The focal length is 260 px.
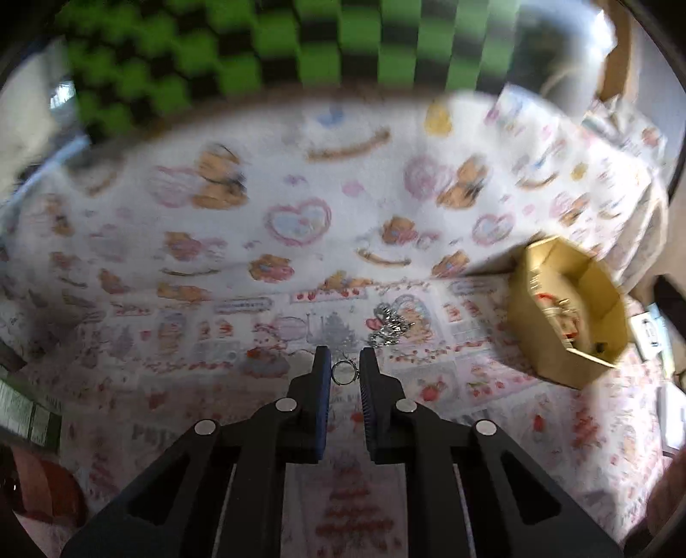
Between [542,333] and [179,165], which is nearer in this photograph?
[179,165]

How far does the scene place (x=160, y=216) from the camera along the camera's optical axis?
0.383 ft

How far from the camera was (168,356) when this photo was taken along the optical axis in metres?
0.15

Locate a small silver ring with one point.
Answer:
(344, 371)

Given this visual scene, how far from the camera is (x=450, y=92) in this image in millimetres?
87

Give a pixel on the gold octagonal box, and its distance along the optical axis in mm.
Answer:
[540, 344], 138 mm

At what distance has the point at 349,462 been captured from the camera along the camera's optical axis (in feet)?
0.39

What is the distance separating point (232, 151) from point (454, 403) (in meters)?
0.18

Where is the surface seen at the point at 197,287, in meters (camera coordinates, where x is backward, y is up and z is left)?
(-0.170, -0.001, 0.104)

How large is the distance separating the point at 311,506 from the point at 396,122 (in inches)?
7.53

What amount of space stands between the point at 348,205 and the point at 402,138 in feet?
0.15

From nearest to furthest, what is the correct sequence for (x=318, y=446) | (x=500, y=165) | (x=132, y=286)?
(x=318, y=446), (x=500, y=165), (x=132, y=286)

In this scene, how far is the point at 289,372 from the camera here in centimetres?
15.1

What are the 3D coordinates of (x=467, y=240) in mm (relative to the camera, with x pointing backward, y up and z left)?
(-167, 32, -88)

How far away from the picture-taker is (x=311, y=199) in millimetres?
130

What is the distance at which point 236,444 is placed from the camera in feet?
0.21

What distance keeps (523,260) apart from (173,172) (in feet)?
0.78

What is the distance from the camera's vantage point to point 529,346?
15.0 centimetres

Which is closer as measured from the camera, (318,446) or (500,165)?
(318,446)
